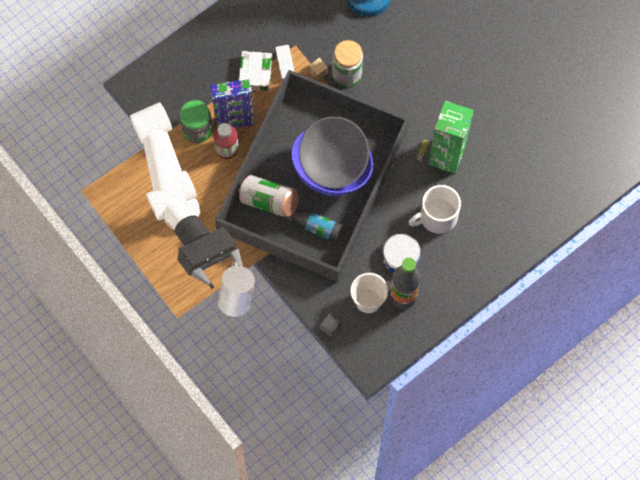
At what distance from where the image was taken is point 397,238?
3.996 meters

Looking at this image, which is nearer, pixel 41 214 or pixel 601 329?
pixel 41 214

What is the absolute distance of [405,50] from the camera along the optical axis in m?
4.185

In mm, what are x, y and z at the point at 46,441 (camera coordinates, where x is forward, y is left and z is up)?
(4832, 740, -545)

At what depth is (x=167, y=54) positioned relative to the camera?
13.706ft

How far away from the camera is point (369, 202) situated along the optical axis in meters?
3.980

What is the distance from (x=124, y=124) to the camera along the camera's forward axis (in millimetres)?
5135

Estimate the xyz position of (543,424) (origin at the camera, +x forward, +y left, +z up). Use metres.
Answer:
(4.856, -0.608, -0.502)

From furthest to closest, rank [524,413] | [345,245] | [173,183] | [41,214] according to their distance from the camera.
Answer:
[524,413], [345,245], [173,183], [41,214]

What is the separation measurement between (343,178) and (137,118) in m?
0.524

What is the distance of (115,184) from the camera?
13.356 feet

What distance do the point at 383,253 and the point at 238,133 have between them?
1.470ft

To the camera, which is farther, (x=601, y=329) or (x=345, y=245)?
(x=601, y=329)

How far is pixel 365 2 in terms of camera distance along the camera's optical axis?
418.6 cm

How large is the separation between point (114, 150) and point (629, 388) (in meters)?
1.596

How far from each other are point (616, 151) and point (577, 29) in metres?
0.318

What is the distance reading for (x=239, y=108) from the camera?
4013 mm
